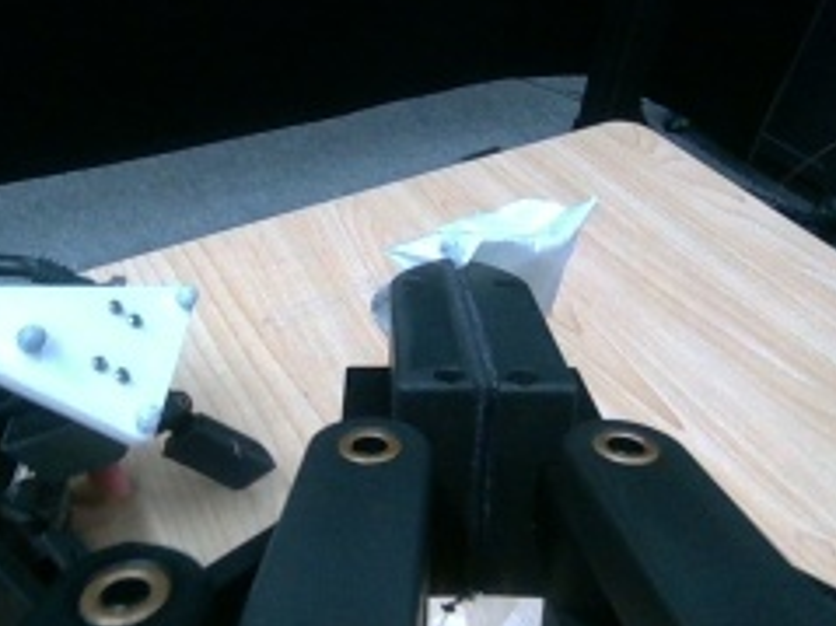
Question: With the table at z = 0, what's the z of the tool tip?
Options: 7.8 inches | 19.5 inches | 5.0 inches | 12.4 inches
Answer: 7.8 inches

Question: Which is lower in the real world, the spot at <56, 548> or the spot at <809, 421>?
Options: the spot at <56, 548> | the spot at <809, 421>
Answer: the spot at <809, 421>

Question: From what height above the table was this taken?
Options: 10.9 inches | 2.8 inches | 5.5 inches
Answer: 10.9 inches

